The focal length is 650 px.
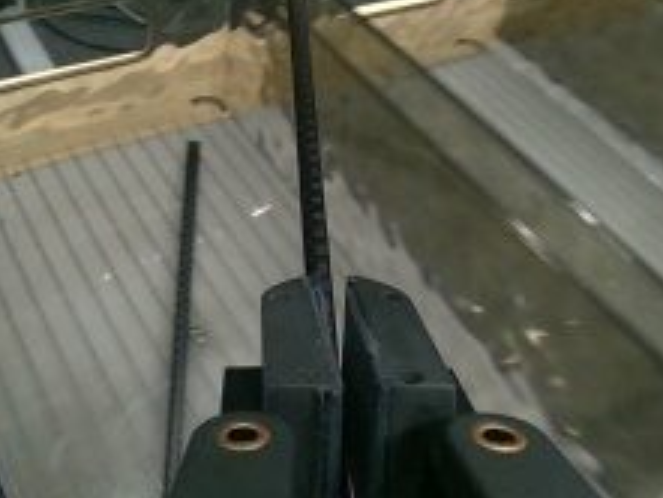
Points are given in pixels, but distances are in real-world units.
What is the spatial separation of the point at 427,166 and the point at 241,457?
0.540ft

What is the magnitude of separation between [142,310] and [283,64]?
0.379 feet

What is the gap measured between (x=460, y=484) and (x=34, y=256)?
222mm

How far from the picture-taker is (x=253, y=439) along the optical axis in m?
0.07

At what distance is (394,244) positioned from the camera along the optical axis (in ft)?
0.81

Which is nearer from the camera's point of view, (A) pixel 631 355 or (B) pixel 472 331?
(A) pixel 631 355

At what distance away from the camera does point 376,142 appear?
0.23 metres

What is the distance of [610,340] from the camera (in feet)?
0.59

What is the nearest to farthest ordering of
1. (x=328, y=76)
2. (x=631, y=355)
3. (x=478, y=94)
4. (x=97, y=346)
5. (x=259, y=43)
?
(x=631, y=355)
(x=97, y=346)
(x=328, y=76)
(x=259, y=43)
(x=478, y=94)

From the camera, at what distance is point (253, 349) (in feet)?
0.77

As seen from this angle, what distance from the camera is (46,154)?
282mm

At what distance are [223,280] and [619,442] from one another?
5.75 inches

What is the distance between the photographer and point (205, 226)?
270 millimetres

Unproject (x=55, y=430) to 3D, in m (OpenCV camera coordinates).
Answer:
(-0.090, 0.059, 0.201)

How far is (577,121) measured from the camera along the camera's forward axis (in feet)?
1.22

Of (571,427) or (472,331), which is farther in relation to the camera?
(472,331)

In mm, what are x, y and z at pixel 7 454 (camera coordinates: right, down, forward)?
(-102, 65, 193)

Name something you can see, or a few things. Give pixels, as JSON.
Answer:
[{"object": "black chopstick", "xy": [310, 142]}]
